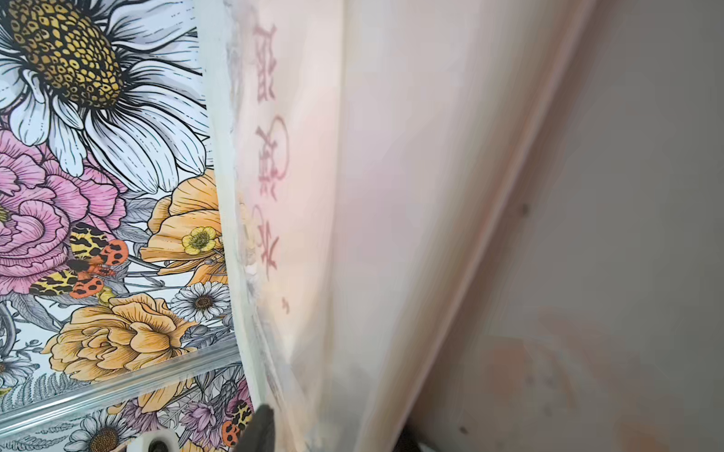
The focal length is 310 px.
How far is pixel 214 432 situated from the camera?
0.61 metres

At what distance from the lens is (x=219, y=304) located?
0.61m

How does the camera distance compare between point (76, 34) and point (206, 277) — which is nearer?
point (76, 34)

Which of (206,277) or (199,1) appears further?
(206,277)

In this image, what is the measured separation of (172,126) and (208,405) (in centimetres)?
57.4

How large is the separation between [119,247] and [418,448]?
52.3 centimetres

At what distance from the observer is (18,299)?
0.39 metres

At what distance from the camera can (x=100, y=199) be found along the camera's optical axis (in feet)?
1.23

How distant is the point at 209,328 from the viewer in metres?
0.65

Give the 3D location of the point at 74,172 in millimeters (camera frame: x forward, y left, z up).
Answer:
(340, 355, 62)

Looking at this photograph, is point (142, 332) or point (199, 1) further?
point (142, 332)

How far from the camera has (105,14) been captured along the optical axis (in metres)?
0.28

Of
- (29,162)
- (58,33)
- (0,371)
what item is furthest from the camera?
(0,371)

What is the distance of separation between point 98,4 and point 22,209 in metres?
0.25

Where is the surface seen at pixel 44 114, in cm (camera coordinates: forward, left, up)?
(29.6, 34.3, 11.3)

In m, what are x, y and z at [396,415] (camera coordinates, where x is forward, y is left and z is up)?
(0.082, -0.009, -0.048)

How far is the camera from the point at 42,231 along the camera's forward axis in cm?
35.9

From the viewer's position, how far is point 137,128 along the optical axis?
13.78 inches

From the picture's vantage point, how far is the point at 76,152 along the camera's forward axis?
33.0 cm

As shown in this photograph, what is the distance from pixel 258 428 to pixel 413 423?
0.132ft

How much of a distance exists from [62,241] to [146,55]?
274 millimetres

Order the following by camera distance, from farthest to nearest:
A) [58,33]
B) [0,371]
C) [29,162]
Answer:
[0,371], [29,162], [58,33]

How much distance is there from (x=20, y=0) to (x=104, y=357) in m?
0.57
